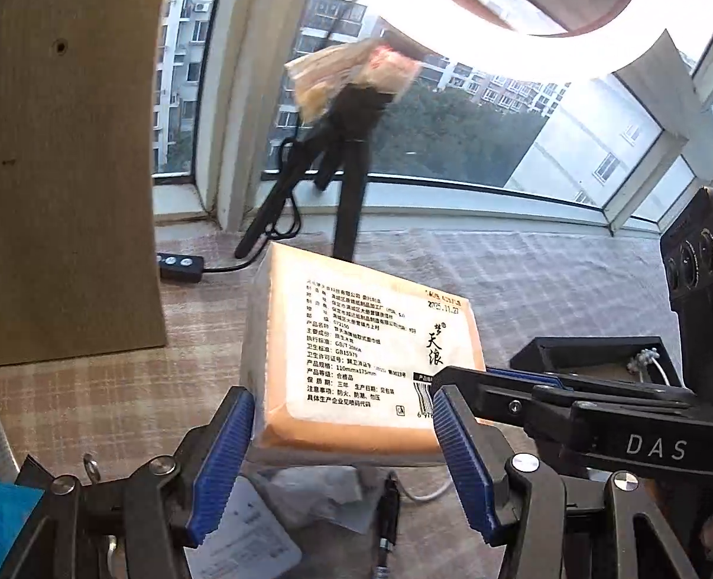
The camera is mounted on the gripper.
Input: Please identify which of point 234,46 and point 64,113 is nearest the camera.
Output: Point 64,113 is in front.
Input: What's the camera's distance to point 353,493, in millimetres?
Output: Somewhere near 201 millimeters.
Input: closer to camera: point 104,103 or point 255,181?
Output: Point 104,103 sits closer.
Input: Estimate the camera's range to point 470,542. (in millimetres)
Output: Roughly 217 millimeters from the viewpoint.
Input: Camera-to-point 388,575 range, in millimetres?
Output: Maybe 184 millimeters.
